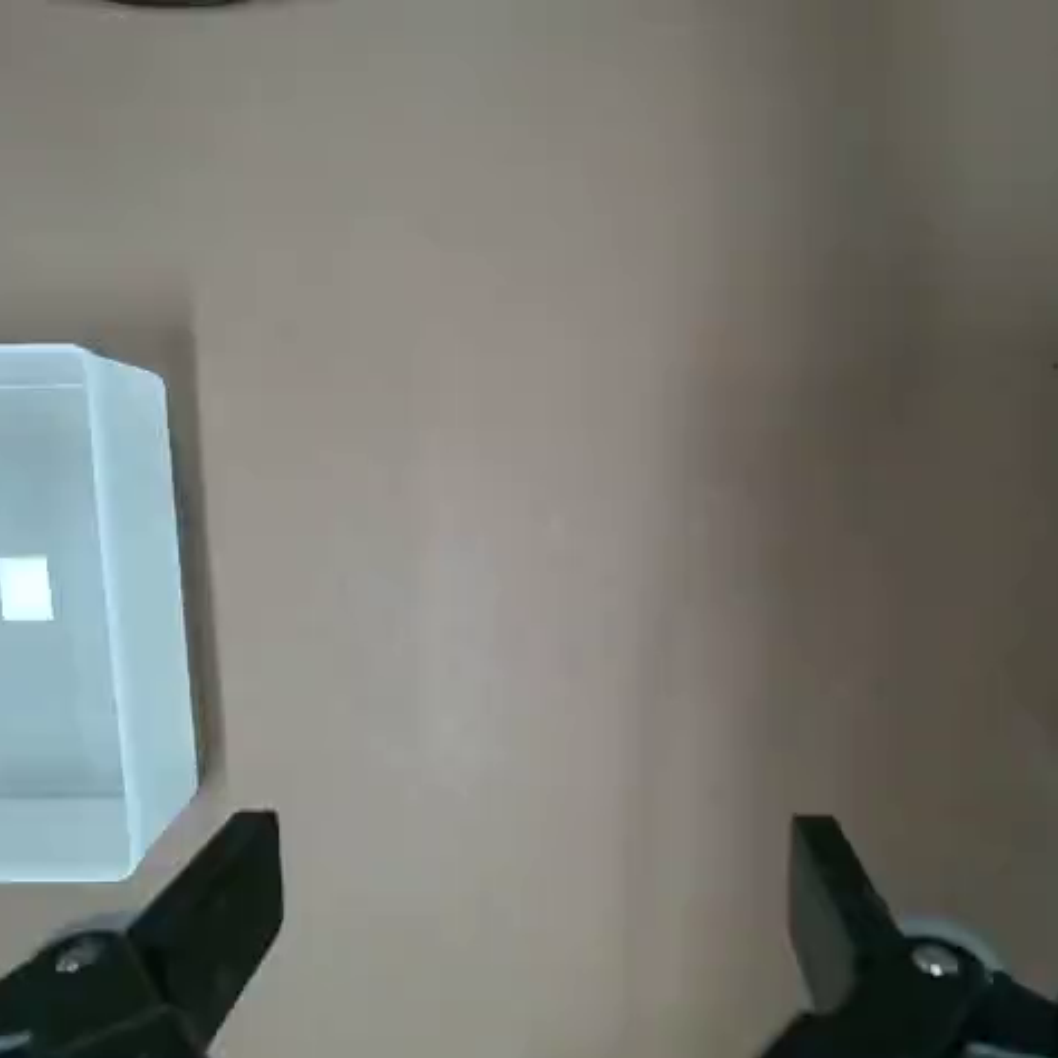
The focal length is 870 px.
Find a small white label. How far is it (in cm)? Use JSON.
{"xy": [25, 585], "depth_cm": 61.2}
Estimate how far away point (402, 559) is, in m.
0.604
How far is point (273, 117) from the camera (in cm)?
56.8
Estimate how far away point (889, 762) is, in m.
0.612
